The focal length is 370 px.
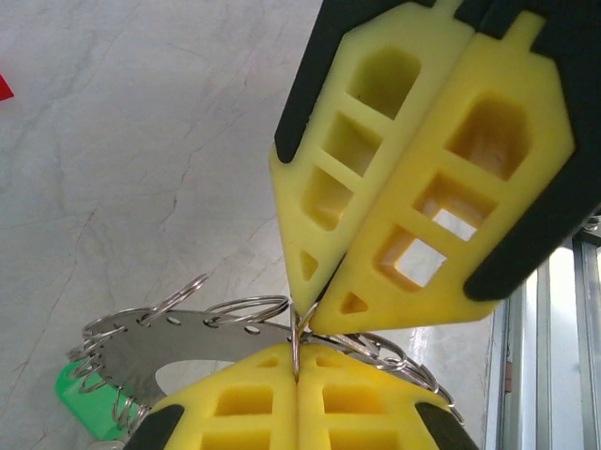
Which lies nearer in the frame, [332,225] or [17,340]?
[332,225]

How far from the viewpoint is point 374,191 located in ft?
0.21

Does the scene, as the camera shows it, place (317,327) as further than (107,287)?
No

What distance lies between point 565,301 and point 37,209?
37.5cm

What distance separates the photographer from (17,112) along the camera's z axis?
0.913 feet

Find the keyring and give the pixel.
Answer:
(252, 307)

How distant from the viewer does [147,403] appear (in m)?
0.17

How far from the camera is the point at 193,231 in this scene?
0.25 meters

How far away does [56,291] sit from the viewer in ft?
0.71

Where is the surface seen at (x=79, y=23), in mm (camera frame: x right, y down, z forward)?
(-201, -189, 339)

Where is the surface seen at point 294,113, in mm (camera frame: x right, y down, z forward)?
(0, -22, 71)

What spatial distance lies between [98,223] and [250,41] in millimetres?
234

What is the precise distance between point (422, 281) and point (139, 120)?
24.8 centimetres

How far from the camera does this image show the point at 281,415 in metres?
0.06

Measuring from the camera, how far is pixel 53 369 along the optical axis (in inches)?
7.76

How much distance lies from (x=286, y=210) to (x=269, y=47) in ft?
1.11

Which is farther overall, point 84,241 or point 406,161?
point 84,241

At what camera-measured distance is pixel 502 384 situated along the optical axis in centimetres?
23.1
